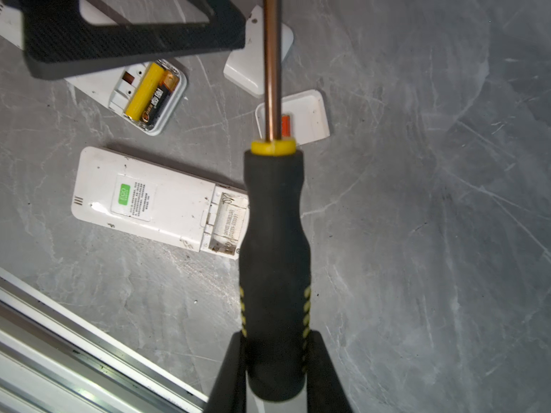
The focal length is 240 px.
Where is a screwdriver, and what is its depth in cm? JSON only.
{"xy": [275, 241], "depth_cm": 7.2}
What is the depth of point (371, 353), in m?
0.233
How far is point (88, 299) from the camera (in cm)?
21.2
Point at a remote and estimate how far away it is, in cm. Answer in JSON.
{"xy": [106, 86], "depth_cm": 17.7}
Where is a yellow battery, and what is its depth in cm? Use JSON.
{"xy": [145, 91], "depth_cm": 18.3}
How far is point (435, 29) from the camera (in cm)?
20.1
